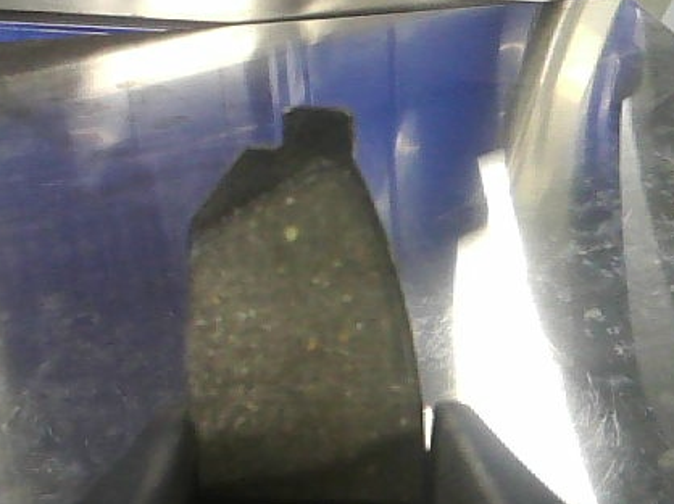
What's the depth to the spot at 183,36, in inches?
24.8 inches.
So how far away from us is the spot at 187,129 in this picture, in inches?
21.2 inches.
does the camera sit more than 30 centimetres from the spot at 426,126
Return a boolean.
True
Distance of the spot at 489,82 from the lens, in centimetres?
64.2 centimetres.
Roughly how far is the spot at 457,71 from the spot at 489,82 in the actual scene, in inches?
1.1 inches.
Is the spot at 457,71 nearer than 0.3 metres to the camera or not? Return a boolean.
False
